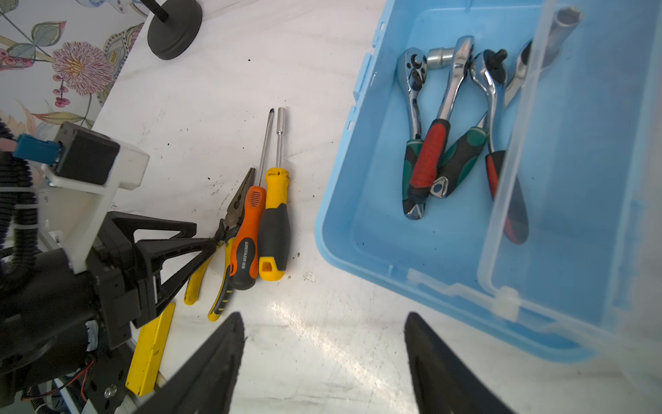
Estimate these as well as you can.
1. For this image, determine the depth of the flat yellow bar at (150, 354). No need to be exact.
It's about 265mm away.
2. Work out which of the surface at (590, 181) and the surface at (438, 76) is closer to the camera.
The surface at (590, 181) sits closer.
3. Work out how far the light-blue box at (344, 200) is from the flat yellow bar at (150, 354). No need to be exact.
approx 282mm
4. Does the gap between the lens and the surface at (95, 221) exceed 68mm? Yes or no?
Yes.
5. If you measured from the camera, would the surface at (137, 362) or the surface at (455, 167) be closer?
the surface at (455, 167)
6. Check if the surface at (572, 342) is closer to camera than the light-blue box at (344, 200). Yes or no?
Yes.
7. Is the surface at (67, 319) more distant from the camera than 400mm? Yes or no?
No.
